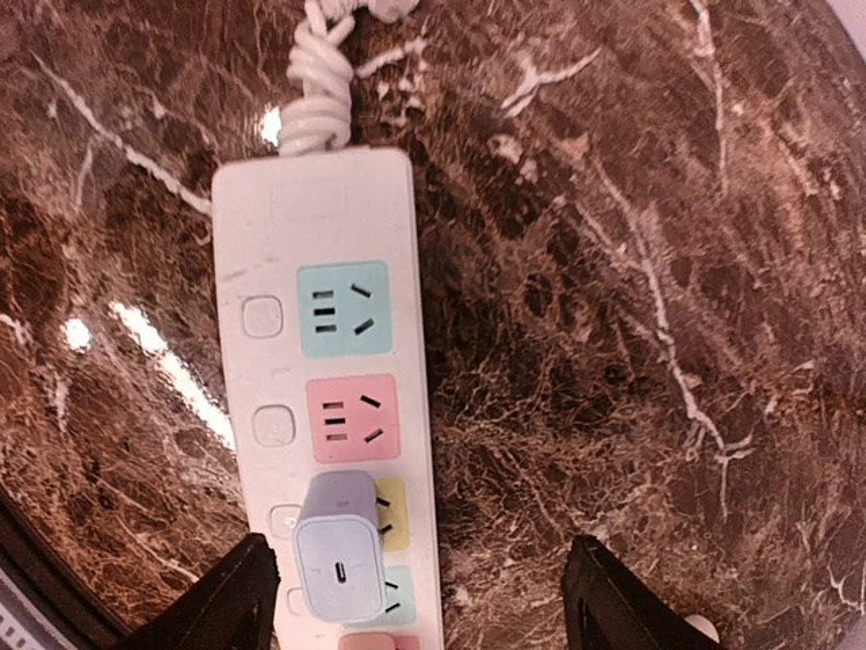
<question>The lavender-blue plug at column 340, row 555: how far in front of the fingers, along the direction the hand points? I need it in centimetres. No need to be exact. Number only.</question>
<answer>3</answer>
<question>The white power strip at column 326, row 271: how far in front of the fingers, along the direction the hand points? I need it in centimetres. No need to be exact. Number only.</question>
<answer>10</answer>
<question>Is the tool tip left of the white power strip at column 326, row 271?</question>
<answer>nope</answer>
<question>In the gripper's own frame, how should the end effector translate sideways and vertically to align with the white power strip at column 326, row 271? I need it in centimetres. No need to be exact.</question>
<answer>4 to the left, 3 up</answer>
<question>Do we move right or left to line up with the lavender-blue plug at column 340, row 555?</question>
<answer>left</answer>
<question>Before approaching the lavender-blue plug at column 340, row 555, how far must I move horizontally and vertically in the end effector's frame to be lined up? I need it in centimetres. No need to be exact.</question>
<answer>3 to the left, 4 down</answer>
